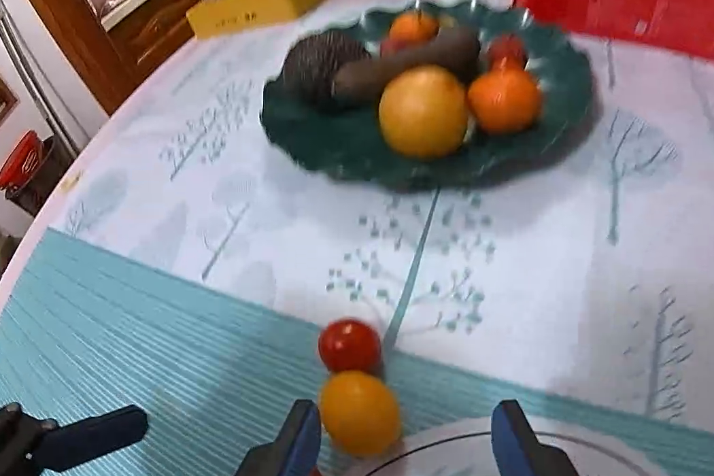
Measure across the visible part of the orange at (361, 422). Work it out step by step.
True size ~ 3.4 cm
Endpoints: (352, 371), (367, 455)
Apparent size = sqrt((367 - 352)**2 + (455 - 371)**2) = 85 px
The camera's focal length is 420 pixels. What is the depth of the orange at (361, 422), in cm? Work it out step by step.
Depth = focal length * true size / apparent size = 420 * 3.4 / 85 = 16.8 cm
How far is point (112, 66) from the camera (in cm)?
81.2
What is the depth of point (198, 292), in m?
0.227
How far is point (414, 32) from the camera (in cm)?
27.5
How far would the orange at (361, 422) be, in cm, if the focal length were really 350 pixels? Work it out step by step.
Depth = focal length * true size / apparent size = 350 * 3.4 / 85 = 14.0 cm
